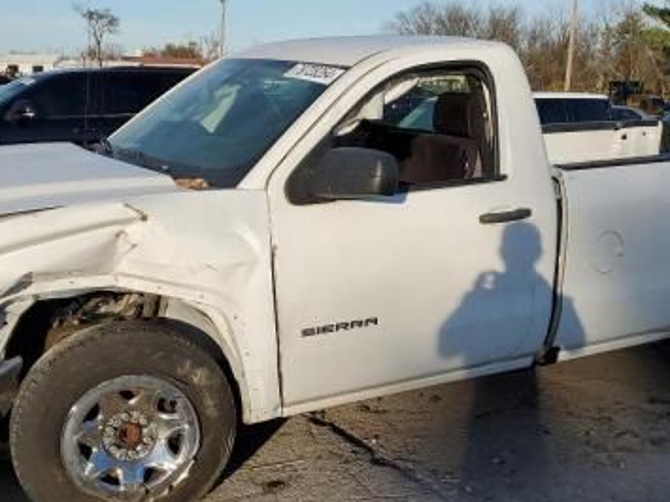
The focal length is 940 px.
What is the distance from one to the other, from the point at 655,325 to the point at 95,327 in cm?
291

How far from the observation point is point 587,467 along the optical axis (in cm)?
452

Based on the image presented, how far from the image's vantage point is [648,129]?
6734 millimetres

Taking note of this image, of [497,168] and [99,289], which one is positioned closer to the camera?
[99,289]

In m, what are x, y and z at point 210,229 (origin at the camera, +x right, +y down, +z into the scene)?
(-0.48, -0.08, 3.63)

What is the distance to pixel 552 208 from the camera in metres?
4.42

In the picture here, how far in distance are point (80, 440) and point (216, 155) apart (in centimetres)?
134

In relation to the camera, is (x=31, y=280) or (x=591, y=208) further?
(x=591, y=208)

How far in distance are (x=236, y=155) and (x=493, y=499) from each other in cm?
189

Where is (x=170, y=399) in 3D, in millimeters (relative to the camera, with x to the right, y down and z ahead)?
(-647, 585, 3697)

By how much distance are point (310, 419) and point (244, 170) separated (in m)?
1.75

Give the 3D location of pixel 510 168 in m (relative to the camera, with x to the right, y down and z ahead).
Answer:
(0.81, -0.38, 4.35)

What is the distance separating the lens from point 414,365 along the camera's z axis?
13.8 feet

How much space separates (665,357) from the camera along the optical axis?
20.5 ft

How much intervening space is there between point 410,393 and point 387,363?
1408mm

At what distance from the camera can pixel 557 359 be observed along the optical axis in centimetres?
469

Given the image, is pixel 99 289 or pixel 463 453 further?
pixel 463 453

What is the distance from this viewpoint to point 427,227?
4.09 metres

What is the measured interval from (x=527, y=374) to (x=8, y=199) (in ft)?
11.4

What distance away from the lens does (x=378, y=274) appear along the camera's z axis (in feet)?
13.1

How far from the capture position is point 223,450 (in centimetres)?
384
